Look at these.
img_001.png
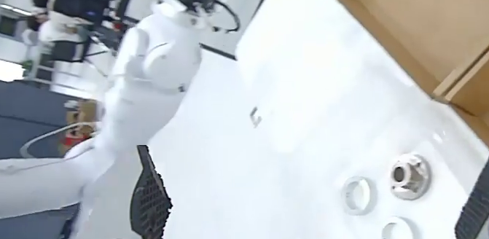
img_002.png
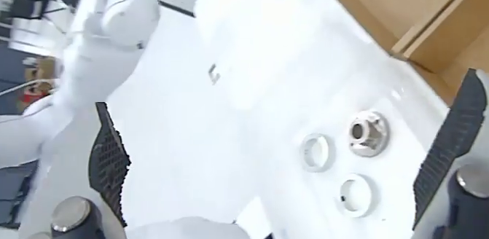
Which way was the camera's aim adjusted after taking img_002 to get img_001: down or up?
Up.
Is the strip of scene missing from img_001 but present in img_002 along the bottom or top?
Bottom.
